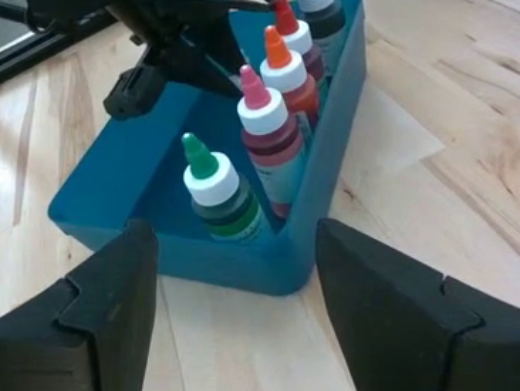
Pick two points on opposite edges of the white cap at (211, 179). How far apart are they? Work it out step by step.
Actual span: about 2.6 cm
Edge pixels: (189, 191), (233, 169)
Apparent span = sqrt((233 - 189)^2 + (191 - 169)^2) = 49 px
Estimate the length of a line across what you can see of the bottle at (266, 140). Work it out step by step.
Actual span: about 3.2 cm
Edge pixels: (247, 149), (297, 127)
Apparent span = sqrt((297 - 247)^2 + (149 - 127)^2) = 55 px
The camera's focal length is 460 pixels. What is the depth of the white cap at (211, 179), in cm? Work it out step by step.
Depth = focal length * actual span / apparent span = 460 * 2.6 / 49 = 24.4 cm
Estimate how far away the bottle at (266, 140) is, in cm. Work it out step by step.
Depth = focal length * actual span / apparent span = 460 * 3.2 / 55 = 26.8 cm
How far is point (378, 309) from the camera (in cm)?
7.6
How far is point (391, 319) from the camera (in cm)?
7.3
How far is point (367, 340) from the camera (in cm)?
8.1
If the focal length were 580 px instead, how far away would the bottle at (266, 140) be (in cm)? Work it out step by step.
Depth = focal length * actual span / apparent span = 580 * 3.2 / 55 = 33.7 cm
